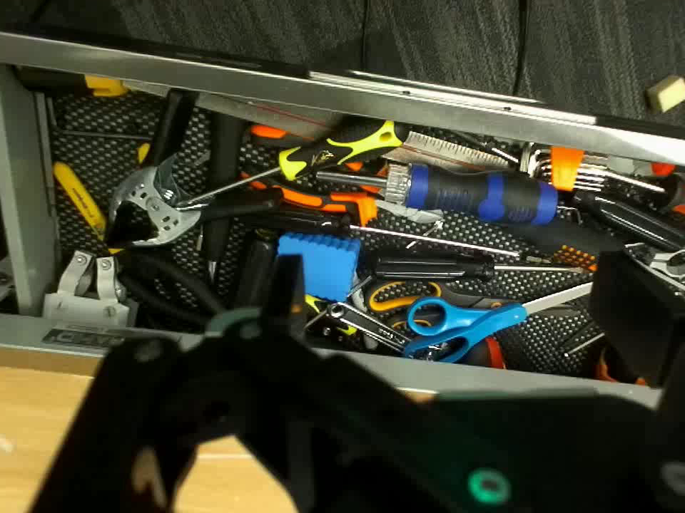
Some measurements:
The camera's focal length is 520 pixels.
distant one of the spot at pixel (510,189), the spot at pixel (547,382): The spot at pixel (547,382).
straight-line distance the blue block at (320,264) to the spot at pixel (547,382): 252 mm.
spatial distance the spot at pixel (399,127) to the spot at pixel (438,277): 140 mm.
